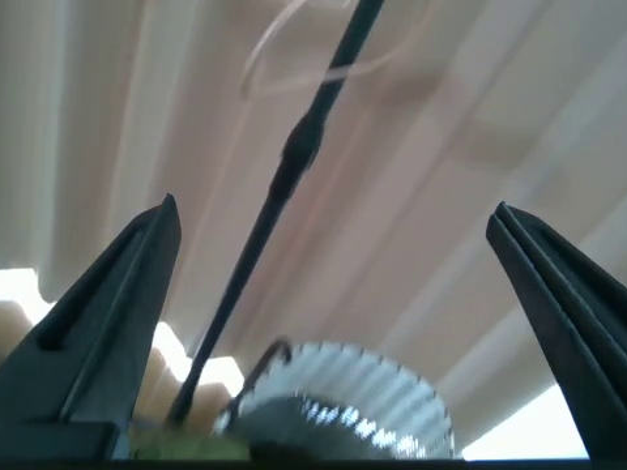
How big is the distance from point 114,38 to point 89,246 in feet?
1.611

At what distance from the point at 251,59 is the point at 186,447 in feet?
1.905

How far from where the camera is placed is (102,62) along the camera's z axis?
0.727 meters

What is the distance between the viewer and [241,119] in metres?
0.768

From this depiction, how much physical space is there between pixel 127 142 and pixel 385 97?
0.499 metres

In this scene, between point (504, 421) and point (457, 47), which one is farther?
point (504, 421)

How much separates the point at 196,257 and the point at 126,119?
13.39 inches

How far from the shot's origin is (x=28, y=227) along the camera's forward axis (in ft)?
3.170

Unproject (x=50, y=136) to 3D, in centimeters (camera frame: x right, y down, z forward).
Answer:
(-52.1, -19.6, 82.2)

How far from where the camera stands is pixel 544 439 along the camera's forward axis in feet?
3.088

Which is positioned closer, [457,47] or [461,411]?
[457,47]

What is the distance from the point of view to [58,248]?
971 millimetres

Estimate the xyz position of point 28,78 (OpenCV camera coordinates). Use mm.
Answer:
(-518, -284, 750)

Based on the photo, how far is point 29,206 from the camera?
0.928m

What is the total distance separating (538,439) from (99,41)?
1.190 m

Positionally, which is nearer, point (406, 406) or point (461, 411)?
point (406, 406)

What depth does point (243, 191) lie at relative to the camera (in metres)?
0.860

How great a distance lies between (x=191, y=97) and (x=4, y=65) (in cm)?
33.9

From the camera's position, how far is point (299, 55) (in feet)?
2.281

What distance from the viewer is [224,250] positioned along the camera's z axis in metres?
0.960

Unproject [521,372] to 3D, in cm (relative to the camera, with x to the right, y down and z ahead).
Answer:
(44.9, 29.7, 91.7)
